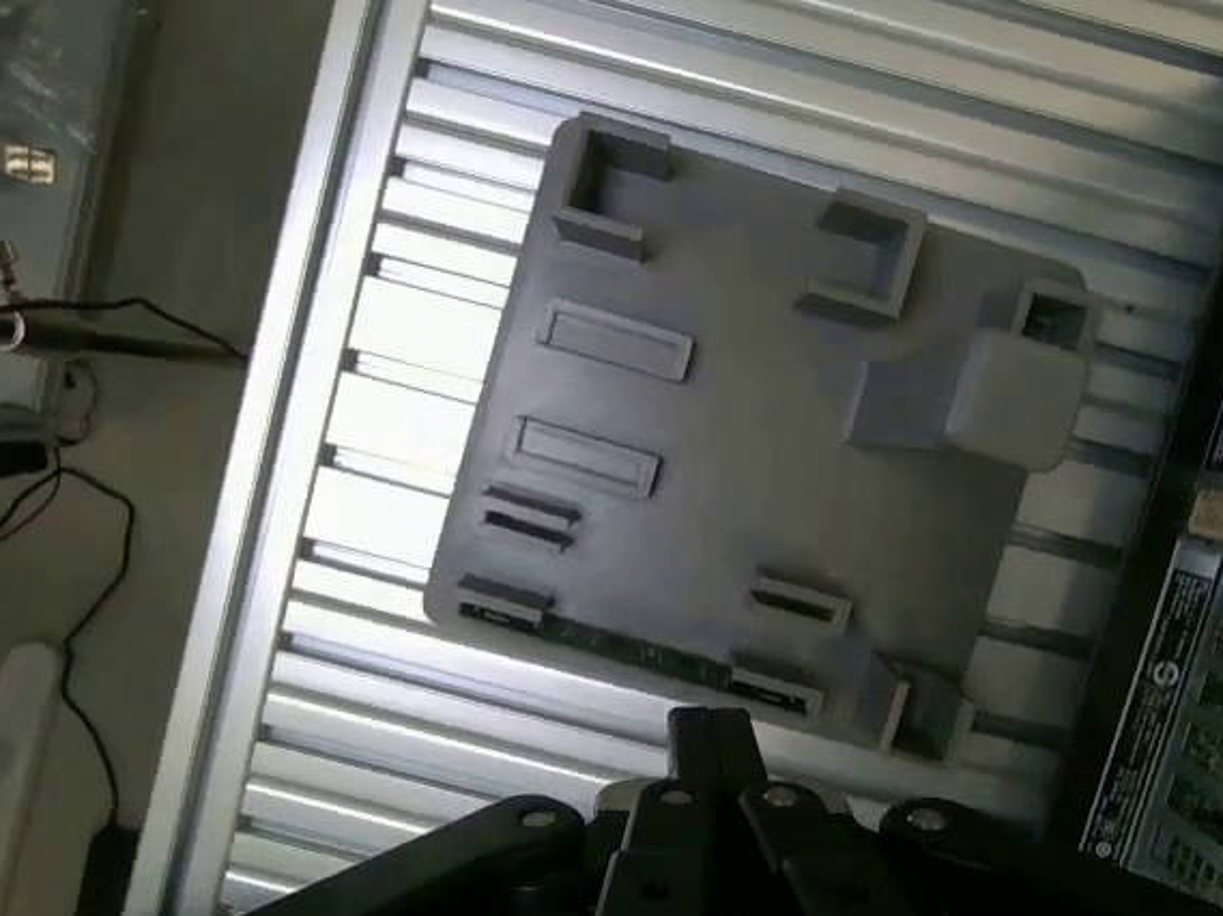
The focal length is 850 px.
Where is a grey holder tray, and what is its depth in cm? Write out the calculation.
Location: (686, 506)
Opposite edges: (490, 366), (1013, 515)
Size in the image = sqrt((1013 - 490)^2 + (515 - 366)^2) = 544 px
Real size ≈ 21.6 cm
Depth = focal length * real size / size in the image = 850 * 21.6 / 544 = 33.8 cm
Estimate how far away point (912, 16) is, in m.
0.33
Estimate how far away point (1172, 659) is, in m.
0.33
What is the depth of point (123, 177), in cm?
117.0
